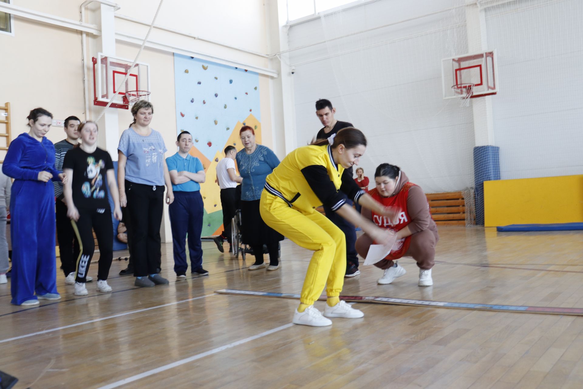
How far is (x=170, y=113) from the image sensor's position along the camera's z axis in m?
9.49

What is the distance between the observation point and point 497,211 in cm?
893

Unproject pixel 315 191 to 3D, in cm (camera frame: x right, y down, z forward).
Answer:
(12, -2, 244)

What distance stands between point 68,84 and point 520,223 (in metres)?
7.95

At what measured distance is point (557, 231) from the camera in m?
7.14

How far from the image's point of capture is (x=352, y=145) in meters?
2.44

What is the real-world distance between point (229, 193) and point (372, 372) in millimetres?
4580

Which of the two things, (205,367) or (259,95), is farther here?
(259,95)

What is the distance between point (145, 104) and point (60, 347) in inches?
82.8

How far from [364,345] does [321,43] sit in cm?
1000

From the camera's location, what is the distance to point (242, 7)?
437 inches

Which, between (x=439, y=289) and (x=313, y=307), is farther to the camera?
(x=439, y=289)

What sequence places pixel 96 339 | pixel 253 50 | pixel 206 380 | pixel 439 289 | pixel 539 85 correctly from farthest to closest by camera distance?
pixel 253 50 > pixel 539 85 > pixel 439 289 > pixel 96 339 > pixel 206 380

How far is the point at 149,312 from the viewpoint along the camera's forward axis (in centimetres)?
301

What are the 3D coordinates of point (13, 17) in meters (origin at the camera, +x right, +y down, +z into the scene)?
(-4.03, -2.57, 7.15)

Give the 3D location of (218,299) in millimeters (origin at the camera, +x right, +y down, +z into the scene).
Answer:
(-492, 707, 3332)

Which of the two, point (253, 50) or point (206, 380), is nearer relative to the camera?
point (206, 380)

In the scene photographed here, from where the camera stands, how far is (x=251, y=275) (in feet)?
14.4

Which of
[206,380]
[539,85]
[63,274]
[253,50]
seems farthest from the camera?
[253,50]

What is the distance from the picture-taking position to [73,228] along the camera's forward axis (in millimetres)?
3570

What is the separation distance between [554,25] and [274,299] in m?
8.21

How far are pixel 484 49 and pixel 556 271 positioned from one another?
663cm

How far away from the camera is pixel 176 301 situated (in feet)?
10.9
